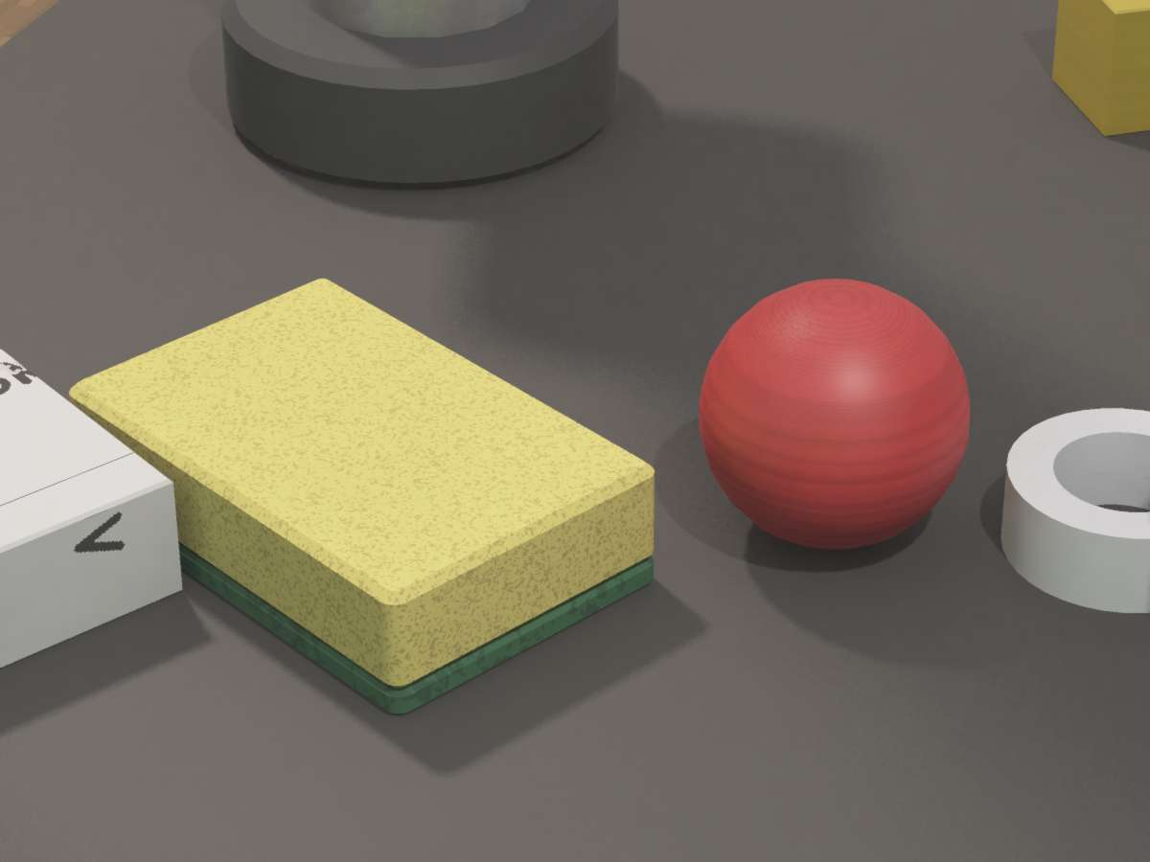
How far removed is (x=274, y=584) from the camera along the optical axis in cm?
66.0

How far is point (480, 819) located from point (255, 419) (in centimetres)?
11.5

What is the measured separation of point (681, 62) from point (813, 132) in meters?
0.056

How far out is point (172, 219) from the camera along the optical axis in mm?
824

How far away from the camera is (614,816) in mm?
617

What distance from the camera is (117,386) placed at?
0.697 m

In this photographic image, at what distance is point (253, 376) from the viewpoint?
700 millimetres

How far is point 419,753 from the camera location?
634 mm

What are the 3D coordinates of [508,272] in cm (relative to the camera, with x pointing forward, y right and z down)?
(80.0, -1.7, -4.0)

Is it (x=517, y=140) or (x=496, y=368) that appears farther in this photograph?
(x=517, y=140)

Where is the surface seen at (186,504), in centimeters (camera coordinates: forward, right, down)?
(67.6, -8.2, 1.6)

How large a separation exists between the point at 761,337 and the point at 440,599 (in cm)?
9.1

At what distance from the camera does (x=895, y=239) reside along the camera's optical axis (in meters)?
0.813

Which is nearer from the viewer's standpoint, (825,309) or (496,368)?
(825,309)

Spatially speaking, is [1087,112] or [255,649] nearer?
[255,649]

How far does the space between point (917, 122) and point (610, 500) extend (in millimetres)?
246

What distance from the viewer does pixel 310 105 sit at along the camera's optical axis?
0.829 m
